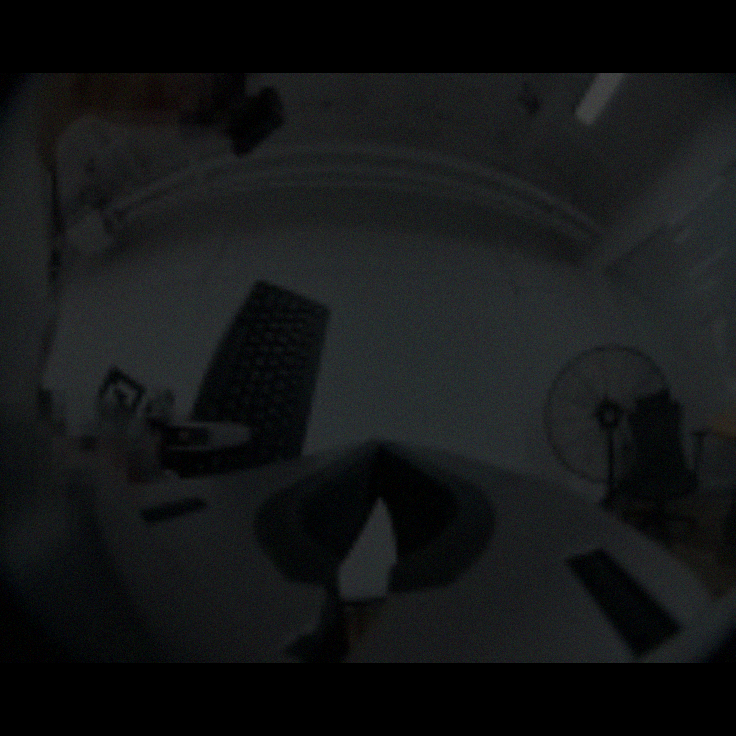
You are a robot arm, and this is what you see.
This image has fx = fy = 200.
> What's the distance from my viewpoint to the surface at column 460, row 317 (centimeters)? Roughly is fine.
Close to 121 centimetres.
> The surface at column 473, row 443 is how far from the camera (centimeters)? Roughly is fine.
102 centimetres or so.
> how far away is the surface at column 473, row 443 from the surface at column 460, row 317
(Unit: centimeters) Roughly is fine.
I'd say 80 centimetres.
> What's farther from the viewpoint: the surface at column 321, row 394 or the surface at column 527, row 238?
Looks like the surface at column 527, row 238.
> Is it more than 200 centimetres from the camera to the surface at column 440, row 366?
no
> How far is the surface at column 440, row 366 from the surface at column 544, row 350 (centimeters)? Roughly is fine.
I get 93 centimetres.
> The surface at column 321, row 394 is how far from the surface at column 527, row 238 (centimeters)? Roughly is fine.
Roughly 257 centimetres in a straight line.
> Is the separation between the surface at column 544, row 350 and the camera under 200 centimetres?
yes
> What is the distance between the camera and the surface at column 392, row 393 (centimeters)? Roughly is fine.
Roughly 107 centimetres from the viewpoint.
